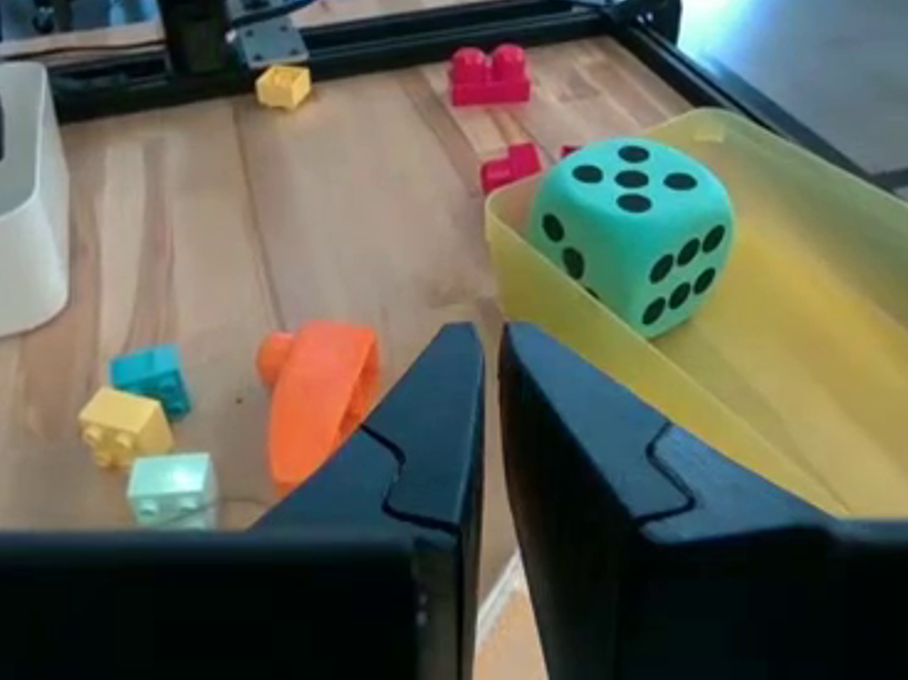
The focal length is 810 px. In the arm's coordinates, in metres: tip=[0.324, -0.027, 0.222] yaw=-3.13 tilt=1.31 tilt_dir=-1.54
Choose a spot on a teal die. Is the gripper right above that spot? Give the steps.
Teal die: at (632, 213)
Spot straight below the gripper: below the picture
Error right in the picture ≈ 0.077 m
Error up in the picture ≈ 0.242 m
Picture right, in the arm's axes = (cos(yaw), sin(yaw)) = (cos(-3.13), sin(-3.13)) = (-1.000, -0.012)
Picture up, in the arm's axes = (-sin(yaw), cos(yaw)) = (0.012, -1.000)
Move = error right × picture right + error up × picture up = 0.077 × (-1.000, -0.012) + 0.242 × (0.012, -1.000) = (-0.074, -0.243) m
Target = tip + move = (0.324, -0.027) + (-0.074, -0.243) = (0.250, -0.270) m
Distance to move = √((-0.074)² + (-0.243)²) = 0.254 m
Lined up (within 0.02 m)? 0.254 ≥ 0.02, so no
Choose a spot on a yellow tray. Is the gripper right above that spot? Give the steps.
Yellow tray: at (889, 367)
Spot straight below the gripper: below the picture
Error right in the picture ≈ 0.212 m
Error up in the picture ≈ 0.219 m
Picture right, in the arm's axes = (cos(yaw), sin(yaw)) = (cos(-3.13), sin(-3.13)) = (-1.000, -0.012)
Picture up, in the arm's axes = (-sin(yaw), cos(yaw)) = (0.012, -1.000)
Move = error right × picture right + error up × picture up = 0.212 × (-1.000, -0.012) + 0.219 × (0.012, -1.000) = (-0.209, -0.222) m
Target = tip + move = (0.324, -0.027) + (-0.209, -0.222) = (0.115, -0.249) m
Distance to move = √((-0.209)² + (-0.222)²) = 0.305 m
Lined up (within 0.02 m)? 0.305 ≥ 0.02, so no
